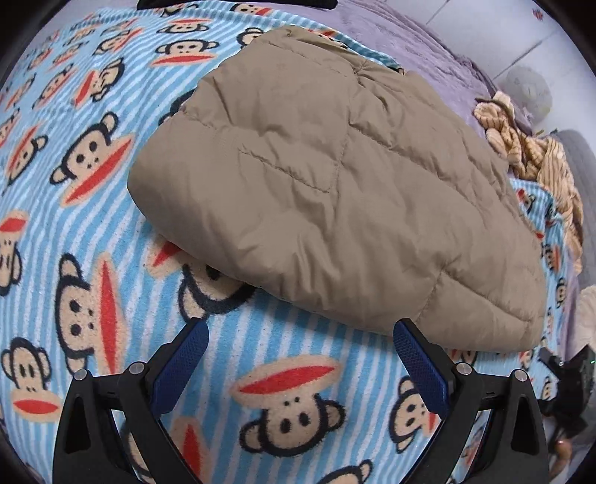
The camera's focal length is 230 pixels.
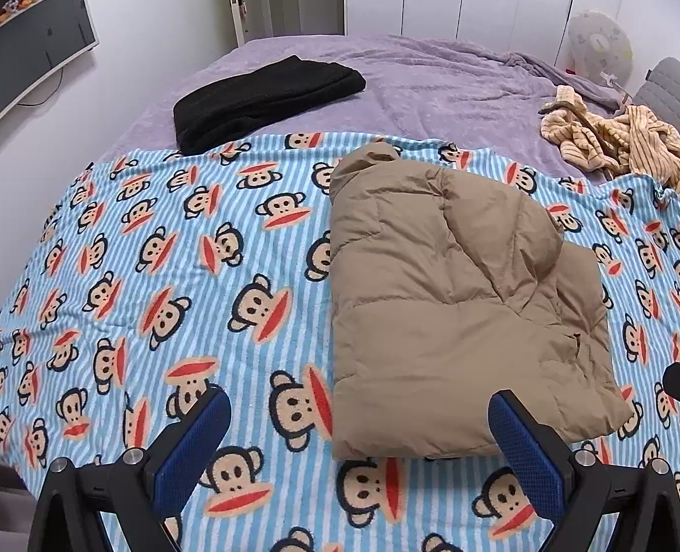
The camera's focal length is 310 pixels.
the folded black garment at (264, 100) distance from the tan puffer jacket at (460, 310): 24 inches
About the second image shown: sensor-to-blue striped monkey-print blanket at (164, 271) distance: 16 inches
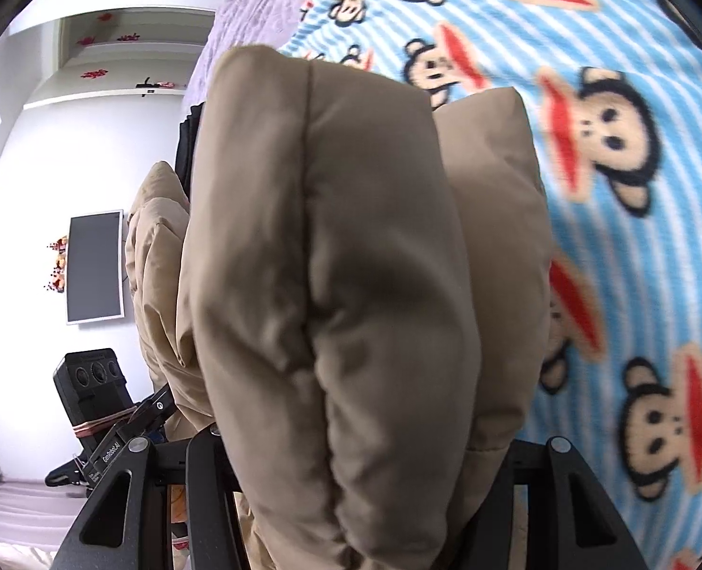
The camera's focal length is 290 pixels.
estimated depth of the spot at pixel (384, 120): 2 inches
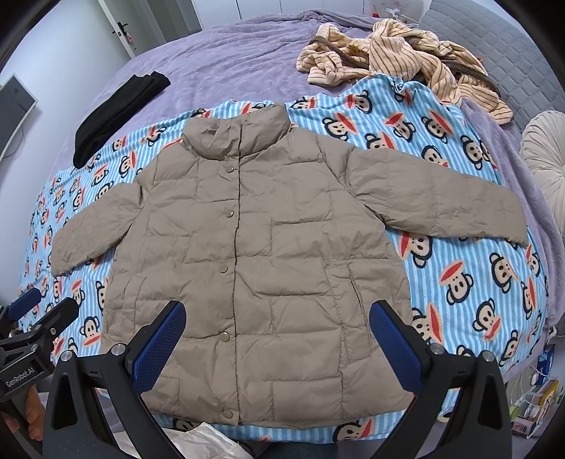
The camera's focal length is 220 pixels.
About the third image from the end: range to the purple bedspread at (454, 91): 29 inches
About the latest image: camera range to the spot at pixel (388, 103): 15 inches
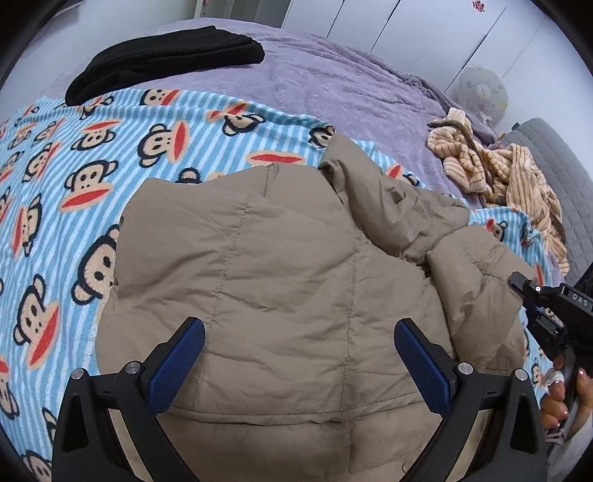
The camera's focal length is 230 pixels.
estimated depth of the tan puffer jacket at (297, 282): 6 inches
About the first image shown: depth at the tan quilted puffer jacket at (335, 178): 5 inches
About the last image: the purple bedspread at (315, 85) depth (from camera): 17 inches
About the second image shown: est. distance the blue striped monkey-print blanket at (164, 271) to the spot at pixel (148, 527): 16 inches
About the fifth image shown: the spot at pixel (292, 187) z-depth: 8 inches
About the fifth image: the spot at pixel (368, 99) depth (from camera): 20 inches
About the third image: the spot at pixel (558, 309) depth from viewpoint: 4 inches
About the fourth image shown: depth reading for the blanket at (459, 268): 12 inches
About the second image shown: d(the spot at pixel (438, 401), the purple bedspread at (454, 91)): 34 inches
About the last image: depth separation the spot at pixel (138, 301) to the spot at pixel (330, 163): 4 inches
